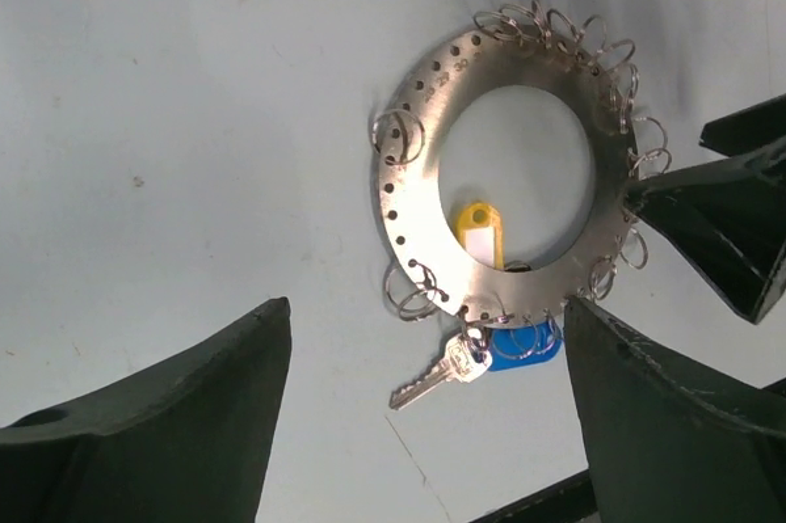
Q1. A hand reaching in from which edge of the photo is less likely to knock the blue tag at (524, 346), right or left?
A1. Left.

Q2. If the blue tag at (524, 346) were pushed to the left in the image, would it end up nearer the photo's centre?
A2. Yes.

